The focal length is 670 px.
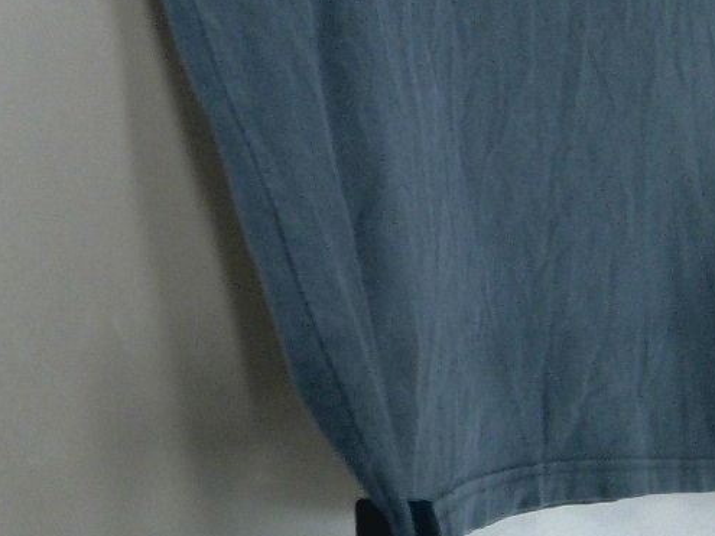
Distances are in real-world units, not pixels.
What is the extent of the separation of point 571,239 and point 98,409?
188 mm

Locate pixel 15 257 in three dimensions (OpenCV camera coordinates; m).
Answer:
(-0.090, -0.003, 0.175)

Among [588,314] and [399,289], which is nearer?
[399,289]

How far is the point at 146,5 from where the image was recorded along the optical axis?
0.200 m

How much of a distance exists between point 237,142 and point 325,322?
0.179 feet

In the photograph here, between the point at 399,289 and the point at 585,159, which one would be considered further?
the point at 585,159

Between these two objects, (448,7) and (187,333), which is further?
(448,7)

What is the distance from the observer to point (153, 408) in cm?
18.7

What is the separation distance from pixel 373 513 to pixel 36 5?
15.9cm

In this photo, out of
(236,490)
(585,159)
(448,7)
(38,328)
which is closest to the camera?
(38,328)

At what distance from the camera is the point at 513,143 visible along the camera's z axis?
0.270 meters

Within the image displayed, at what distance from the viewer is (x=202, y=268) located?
200 mm

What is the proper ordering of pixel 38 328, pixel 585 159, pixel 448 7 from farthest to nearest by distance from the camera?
1. pixel 585 159
2. pixel 448 7
3. pixel 38 328

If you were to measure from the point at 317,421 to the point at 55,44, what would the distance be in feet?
0.412

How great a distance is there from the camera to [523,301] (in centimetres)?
25.8

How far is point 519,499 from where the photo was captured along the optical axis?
238 millimetres

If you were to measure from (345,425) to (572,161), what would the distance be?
172mm

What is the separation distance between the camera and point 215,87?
0.611ft

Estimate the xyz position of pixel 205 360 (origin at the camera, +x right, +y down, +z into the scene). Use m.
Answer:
(-0.045, 0.027, 0.196)

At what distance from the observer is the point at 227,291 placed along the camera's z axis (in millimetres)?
203

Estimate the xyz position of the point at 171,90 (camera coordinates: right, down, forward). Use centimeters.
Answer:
(-5.5, -5.3, 20.1)

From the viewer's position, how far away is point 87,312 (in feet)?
0.595

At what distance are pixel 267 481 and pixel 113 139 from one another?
0.362 ft
